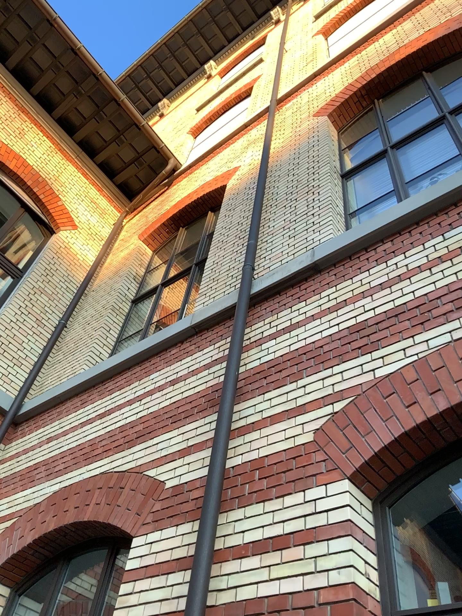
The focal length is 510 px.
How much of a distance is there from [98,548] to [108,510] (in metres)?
0.63

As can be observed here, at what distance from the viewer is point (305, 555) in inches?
94.3

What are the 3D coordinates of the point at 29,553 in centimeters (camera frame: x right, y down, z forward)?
(-161, 201, 409)

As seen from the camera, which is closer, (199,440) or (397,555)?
(397,555)

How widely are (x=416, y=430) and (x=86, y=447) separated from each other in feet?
9.94

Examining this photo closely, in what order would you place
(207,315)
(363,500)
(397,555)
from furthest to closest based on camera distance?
(207,315)
(397,555)
(363,500)

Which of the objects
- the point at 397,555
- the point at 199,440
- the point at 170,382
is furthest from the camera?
the point at 170,382

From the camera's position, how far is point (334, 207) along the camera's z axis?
4734mm

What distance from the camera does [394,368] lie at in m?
2.83

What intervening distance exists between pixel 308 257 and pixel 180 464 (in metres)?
1.84

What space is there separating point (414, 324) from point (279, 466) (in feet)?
3.68

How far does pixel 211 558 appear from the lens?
2.63 metres

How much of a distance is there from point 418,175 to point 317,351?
245 centimetres

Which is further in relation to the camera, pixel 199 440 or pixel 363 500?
pixel 199 440

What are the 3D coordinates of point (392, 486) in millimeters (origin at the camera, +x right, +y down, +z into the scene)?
(838, 951, 2643)

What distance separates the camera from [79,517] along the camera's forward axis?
3867mm

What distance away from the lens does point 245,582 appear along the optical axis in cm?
249

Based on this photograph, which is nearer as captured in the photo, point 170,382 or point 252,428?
point 252,428

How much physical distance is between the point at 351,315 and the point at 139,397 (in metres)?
2.10

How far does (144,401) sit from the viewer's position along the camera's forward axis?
14.4 ft

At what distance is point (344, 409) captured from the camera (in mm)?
2867

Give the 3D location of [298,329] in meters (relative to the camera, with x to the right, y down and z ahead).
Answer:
(0.49, 0.20, 3.64)

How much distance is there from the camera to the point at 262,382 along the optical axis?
3.46m
